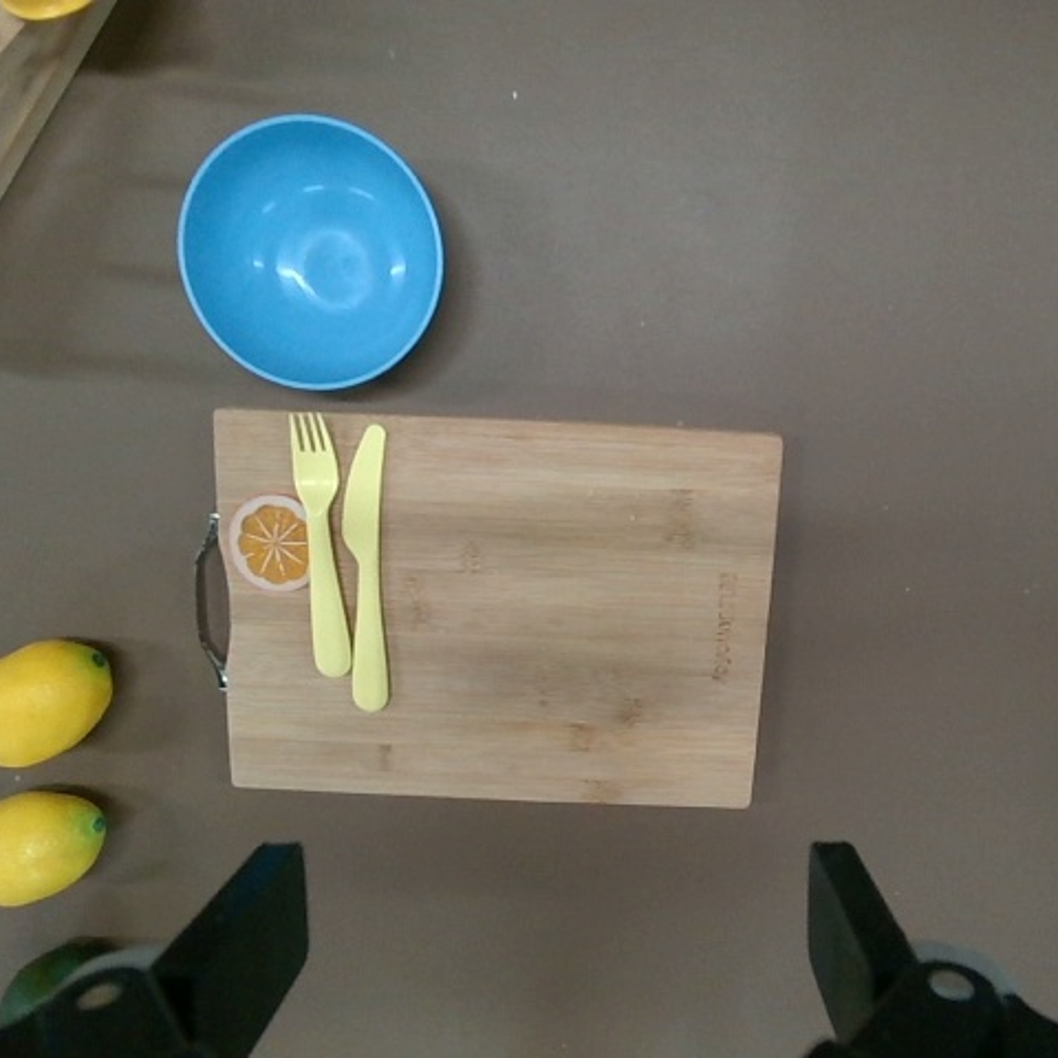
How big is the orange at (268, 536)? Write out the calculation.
Real size ≈ 5.5 cm
Opposite edges: (268, 497), (268, 589)
Apparent size = 589 − 497 = 92 px
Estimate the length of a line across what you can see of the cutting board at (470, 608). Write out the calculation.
Real size ≈ 32.4 cm
Opposite edges: (229, 596), (766, 623)
Apparent size = √((766 − 229)² + (623 − 596)²) = 538 px
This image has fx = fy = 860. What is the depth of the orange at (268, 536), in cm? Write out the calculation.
Distance = focal length × real size / apparent size = 860 × 5.5 / 92 = 51.4 cm
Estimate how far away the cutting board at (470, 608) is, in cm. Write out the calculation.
Distance = focal length × real size / apparent size = 860 × 32.4 / 538 = 51.8 cm
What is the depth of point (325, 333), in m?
0.474
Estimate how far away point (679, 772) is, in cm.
54.0
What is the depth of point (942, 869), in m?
0.570
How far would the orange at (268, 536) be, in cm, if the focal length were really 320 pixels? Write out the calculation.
Distance = focal length × real size / apparent size = 320 × 5.5 / 92 = 19.1 cm
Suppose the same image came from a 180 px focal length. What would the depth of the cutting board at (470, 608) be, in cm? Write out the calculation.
Distance = focal length × real size / apparent size = 180 × 32.4 / 538 = 10.8 cm
